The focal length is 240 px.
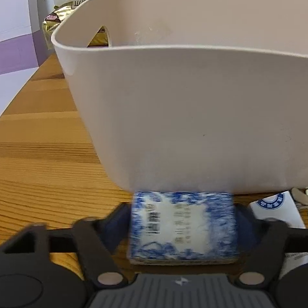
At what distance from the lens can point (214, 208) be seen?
0.141 metres

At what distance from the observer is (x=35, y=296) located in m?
0.050

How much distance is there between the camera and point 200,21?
0.245 metres

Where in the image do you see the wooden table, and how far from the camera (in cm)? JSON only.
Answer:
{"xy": [35, 159], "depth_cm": 21.3}

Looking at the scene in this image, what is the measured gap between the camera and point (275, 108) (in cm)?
9.5

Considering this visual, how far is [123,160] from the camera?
5.43 inches

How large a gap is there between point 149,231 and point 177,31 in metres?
0.224

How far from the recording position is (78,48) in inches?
3.34

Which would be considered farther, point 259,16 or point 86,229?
point 259,16

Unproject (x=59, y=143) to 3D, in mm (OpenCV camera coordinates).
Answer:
(-93, -10, 226)

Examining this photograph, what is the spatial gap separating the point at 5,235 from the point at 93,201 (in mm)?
84

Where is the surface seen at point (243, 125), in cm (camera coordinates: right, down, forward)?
(4.1, -1.3, 10.5)

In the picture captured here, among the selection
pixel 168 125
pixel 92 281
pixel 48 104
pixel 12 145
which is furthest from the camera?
pixel 48 104

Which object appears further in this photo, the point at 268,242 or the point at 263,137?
the point at 263,137

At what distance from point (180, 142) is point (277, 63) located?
0.060 m

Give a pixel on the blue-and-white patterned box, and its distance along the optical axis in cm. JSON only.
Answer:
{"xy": [182, 228], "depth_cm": 13.4}

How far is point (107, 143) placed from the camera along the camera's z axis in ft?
0.425

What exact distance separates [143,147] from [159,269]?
0.240 feet

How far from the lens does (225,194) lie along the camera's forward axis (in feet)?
0.486
